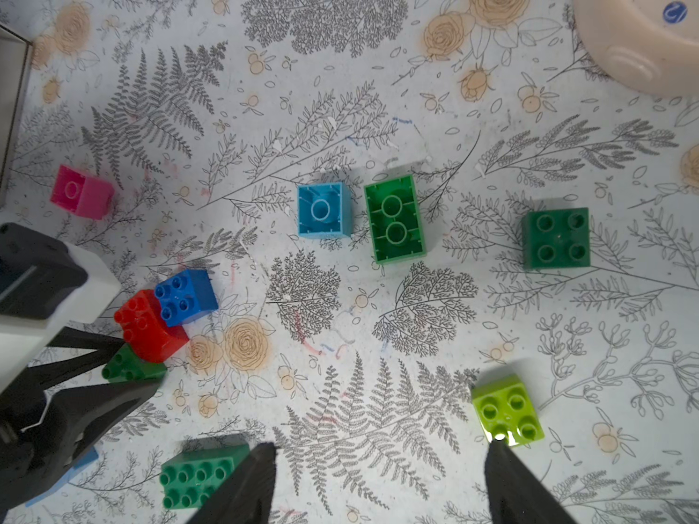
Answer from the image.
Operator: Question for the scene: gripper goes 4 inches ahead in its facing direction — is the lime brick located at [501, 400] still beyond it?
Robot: No
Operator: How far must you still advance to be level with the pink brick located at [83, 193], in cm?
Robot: About 18.7 centimetres, forward only.
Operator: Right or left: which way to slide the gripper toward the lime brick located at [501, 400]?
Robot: Looks like right.
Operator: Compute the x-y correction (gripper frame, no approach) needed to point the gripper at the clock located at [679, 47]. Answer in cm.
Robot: The sideways and vertical offset from the gripper's axis to the clock located at [679, 47] is 14.5 centimetres right and 11.4 centimetres up.
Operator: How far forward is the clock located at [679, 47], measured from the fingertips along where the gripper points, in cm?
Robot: It's 12.4 centimetres.
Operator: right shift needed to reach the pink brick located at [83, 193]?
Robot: No
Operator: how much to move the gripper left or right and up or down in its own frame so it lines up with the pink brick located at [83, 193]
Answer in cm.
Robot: Go 23.8 centimetres left and 3.4 centimetres up.
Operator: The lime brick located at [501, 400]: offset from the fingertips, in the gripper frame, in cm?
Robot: The gripper should go 7.1 centimetres right, 5.4 centimetres down and 7.5 centimetres forward.
